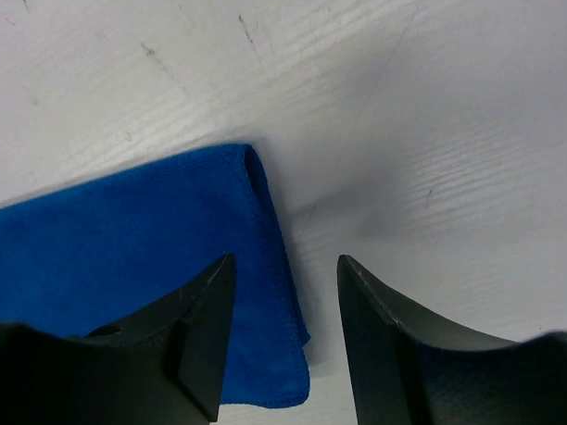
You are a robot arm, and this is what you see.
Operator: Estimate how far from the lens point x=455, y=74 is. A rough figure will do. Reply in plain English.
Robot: Close to 5 inches.
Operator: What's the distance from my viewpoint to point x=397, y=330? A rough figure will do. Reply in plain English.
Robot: The camera is 3 inches from point x=397, y=330.
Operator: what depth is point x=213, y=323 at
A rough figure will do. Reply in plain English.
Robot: Maybe 4 inches.
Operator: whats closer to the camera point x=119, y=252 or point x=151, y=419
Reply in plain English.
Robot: Point x=151, y=419 is in front.
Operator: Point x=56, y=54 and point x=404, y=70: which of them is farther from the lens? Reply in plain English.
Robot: Farther: point x=56, y=54
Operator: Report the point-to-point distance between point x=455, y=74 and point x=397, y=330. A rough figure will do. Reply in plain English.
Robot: I'd say 4 inches.
